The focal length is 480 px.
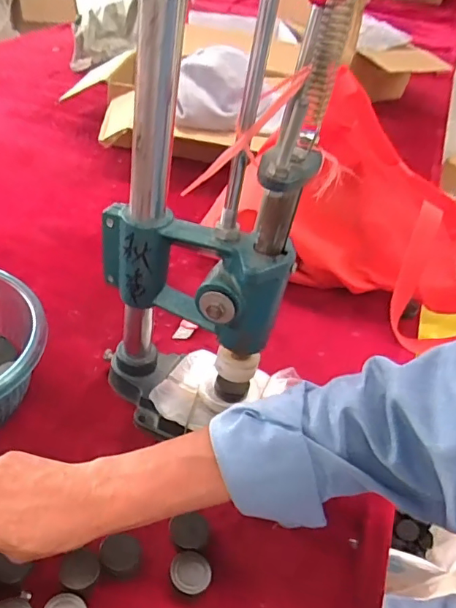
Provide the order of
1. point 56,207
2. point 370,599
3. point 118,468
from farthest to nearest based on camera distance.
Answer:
point 56,207 > point 370,599 > point 118,468

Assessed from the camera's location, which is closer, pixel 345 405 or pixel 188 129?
pixel 345 405

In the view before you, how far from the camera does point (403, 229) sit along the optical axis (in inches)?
26.46

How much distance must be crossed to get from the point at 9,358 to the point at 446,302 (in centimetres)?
53.0

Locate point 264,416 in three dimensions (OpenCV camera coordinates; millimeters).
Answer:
(24, 85, 356)

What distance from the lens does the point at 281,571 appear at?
1.272 feet

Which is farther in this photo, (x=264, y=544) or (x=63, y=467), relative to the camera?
(x=264, y=544)

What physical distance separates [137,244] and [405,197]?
39.9 centimetres

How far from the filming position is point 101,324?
588mm

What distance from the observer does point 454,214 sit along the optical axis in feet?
2.256

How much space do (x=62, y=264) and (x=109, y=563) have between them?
1.441 feet

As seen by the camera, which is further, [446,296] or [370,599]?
[446,296]

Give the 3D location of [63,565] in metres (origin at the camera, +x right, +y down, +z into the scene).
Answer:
(-0.127, 0.204, 0.334)

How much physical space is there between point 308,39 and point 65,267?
1.394 ft

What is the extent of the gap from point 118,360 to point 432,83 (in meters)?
1.286

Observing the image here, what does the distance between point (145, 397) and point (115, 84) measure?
693 millimetres

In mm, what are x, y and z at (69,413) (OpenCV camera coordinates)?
(-165, 114, 468)

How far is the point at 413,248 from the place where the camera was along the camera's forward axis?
0.626 meters

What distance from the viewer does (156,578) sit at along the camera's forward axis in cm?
35.2

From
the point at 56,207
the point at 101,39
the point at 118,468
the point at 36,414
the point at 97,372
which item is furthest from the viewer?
the point at 101,39

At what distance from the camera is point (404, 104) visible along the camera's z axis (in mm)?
1445

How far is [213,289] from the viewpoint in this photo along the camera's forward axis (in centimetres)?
38.4

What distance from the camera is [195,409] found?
461mm
